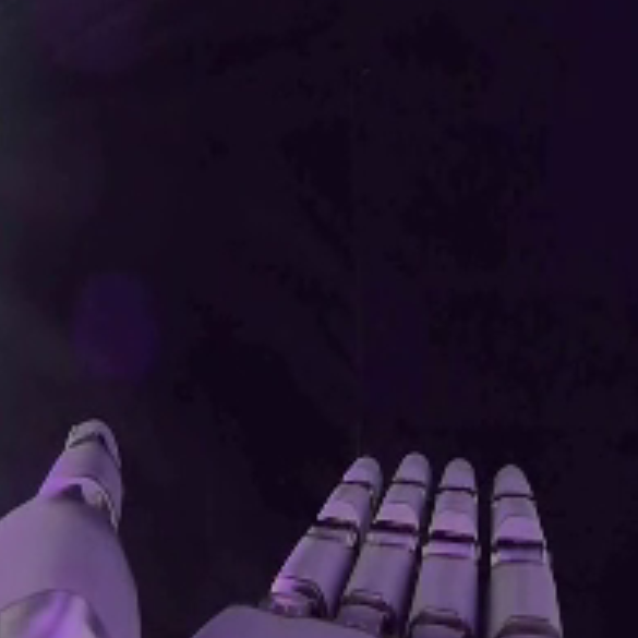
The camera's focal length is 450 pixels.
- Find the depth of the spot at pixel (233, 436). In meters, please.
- about 0.726 m
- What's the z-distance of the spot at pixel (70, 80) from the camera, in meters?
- about 0.969 m
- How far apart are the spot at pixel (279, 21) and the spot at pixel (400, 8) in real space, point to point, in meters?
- about 0.223 m
